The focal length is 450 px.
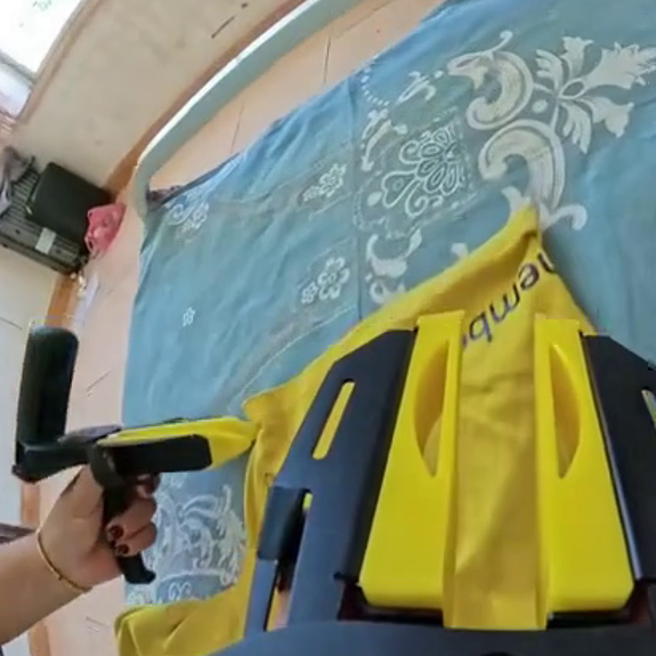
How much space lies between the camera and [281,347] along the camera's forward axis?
434 millimetres

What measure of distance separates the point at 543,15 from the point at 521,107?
12.8 cm

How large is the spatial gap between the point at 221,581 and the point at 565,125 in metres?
0.51

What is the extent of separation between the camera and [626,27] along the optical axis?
0.27 meters

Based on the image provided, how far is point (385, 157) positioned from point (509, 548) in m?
0.35

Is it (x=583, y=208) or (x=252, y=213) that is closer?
(x=583, y=208)

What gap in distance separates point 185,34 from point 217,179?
279.5cm

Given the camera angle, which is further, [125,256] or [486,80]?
[125,256]

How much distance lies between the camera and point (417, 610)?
5.9 centimetres

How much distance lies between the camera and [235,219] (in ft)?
1.89

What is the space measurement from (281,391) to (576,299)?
26.3 cm

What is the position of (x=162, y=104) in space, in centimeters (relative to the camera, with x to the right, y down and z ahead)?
(-137.1, -162.8, 320.3)

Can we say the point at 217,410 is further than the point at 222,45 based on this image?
No

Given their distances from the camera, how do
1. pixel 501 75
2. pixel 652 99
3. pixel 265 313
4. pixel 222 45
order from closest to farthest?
pixel 652 99 → pixel 501 75 → pixel 265 313 → pixel 222 45

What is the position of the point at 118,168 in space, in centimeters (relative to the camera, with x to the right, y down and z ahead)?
(-185.9, -129.1, 364.6)

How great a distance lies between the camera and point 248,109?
247.3 cm

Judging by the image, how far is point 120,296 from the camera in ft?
9.52

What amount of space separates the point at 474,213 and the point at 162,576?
1.707 ft

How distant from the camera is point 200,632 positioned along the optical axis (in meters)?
0.39

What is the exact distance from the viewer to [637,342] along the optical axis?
8.20 inches

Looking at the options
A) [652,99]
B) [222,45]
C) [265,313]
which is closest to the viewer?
[652,99]

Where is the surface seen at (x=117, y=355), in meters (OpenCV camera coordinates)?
(-1.269, 0.150, 2.627)

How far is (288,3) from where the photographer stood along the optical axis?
250.3 centimetres
